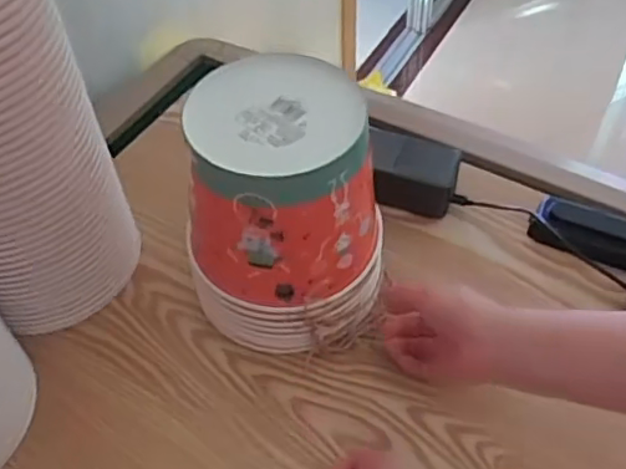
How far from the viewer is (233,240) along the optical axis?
0.516 m

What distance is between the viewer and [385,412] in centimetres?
57.2

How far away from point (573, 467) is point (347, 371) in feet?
0.617

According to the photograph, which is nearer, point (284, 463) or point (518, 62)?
point (284, 463)

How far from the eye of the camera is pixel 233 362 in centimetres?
59.5

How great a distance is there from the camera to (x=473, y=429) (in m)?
0.560

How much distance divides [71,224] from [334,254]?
0.782 feet

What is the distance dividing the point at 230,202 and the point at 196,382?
6.82 inches

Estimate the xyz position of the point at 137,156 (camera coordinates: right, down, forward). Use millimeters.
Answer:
(-178, -80, 732)

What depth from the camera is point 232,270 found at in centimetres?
54.0

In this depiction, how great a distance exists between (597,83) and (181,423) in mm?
2190

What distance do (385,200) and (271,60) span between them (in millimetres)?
219

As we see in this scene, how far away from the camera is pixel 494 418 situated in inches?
22.05

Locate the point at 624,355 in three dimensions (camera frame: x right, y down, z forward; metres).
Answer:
(0.197, 0.077, 0.447)

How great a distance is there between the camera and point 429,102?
2099mm

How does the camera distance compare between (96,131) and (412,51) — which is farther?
(412,51)

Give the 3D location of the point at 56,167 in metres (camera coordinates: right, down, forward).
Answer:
(-0.209, -0.055, 0.592)

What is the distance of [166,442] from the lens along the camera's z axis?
55.3 centimetres

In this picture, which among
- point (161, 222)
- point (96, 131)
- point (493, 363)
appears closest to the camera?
point (493, 363)

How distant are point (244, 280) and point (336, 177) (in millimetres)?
116

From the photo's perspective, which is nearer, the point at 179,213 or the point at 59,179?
the point at 59,179

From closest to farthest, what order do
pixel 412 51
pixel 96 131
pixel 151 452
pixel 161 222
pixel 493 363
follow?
pixel 493 363
pixel 151 452
pixel 96 131
pixel 161 222
pixel 412 51

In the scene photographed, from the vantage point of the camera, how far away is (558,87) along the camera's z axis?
2.310 metres
